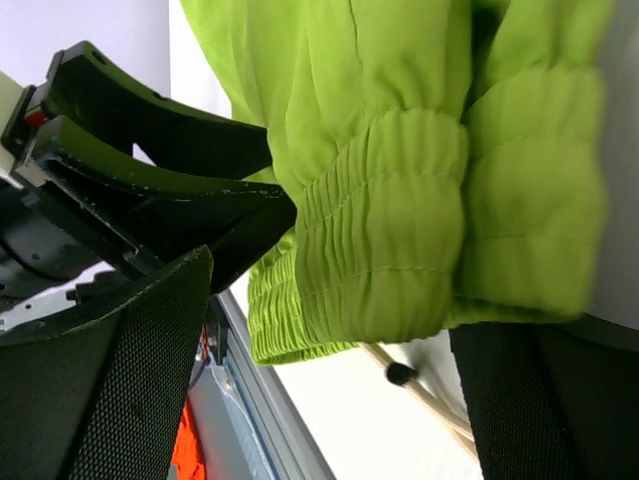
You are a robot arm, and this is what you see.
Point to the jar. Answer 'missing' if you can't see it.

missing

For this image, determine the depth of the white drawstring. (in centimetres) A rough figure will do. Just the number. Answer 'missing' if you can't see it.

16

